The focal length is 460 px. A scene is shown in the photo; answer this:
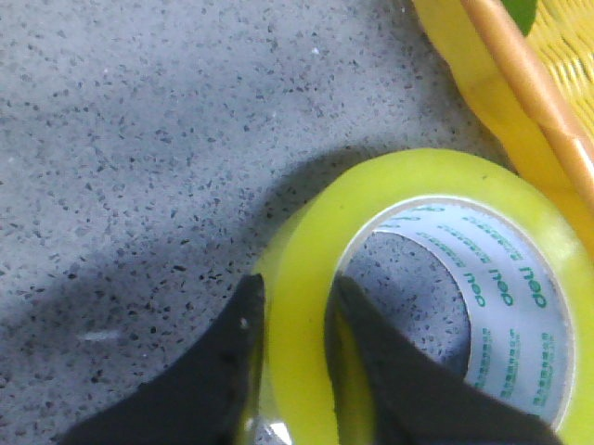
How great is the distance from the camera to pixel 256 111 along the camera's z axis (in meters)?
0.175

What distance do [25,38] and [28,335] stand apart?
0.323 ft

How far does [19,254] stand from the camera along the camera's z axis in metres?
0.143

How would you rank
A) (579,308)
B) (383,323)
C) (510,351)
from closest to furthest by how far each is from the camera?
1. (383,323)
2. (579,308)
3. (510,351)

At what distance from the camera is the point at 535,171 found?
0.170m

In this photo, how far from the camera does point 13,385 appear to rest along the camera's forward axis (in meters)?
0.137

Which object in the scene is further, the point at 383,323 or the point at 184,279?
the point at 184,279

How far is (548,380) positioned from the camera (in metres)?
0.139

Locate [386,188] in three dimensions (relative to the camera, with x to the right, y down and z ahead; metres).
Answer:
(0.026, -0.004, 0.131)

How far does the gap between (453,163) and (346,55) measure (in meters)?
0.077

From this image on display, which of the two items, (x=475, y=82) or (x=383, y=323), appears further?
(x=475, y=82)

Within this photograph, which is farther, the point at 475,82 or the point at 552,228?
the point at 475,82

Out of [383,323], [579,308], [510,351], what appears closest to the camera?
[383,323]

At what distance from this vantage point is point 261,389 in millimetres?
83

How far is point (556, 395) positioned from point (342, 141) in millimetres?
110

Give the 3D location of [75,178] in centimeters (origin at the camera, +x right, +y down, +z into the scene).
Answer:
(-7.3, -0.8, 15.2)

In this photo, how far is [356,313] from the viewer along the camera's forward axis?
9.1 cm

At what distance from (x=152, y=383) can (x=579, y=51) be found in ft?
0.816

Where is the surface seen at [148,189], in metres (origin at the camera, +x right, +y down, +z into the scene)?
(-0.051, -0.005, 0.157)

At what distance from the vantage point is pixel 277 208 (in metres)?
0.169

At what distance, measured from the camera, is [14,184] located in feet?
0.482

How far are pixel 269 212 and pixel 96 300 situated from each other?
64mm

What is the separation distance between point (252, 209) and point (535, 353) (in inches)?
4.12
